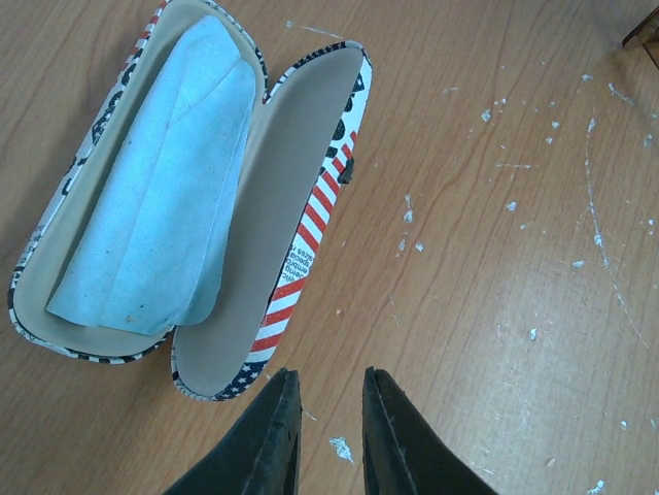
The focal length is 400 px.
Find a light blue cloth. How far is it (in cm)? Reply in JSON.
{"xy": [145, 267], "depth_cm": 16.4}
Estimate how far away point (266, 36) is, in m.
0.224
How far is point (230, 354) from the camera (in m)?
0.140
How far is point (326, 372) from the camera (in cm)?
18.1
